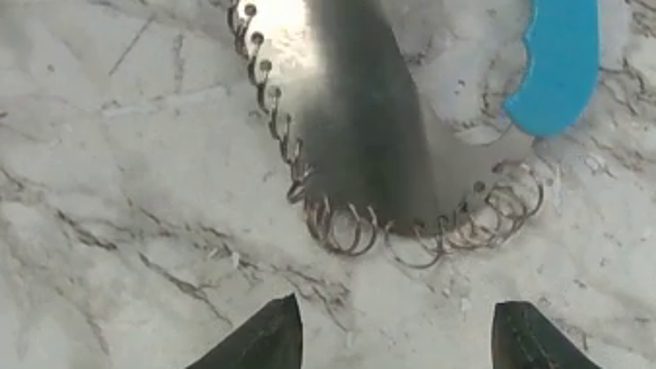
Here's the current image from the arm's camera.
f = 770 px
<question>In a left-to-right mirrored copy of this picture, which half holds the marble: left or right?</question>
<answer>right</answer>
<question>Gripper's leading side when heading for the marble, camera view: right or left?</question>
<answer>left</answer>
